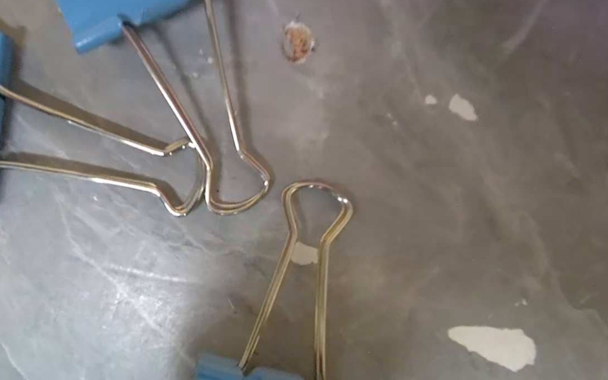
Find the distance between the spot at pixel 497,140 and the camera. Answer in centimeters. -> 12.0 centimeters.
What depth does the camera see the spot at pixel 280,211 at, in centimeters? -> 11.5 centimeters.
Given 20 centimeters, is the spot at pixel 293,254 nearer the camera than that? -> Yep.
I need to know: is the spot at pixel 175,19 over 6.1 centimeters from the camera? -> Yep.
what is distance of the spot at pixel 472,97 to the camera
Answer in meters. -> 0.119 meters.
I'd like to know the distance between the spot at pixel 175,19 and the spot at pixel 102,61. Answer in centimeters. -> 2.5 centimeters.
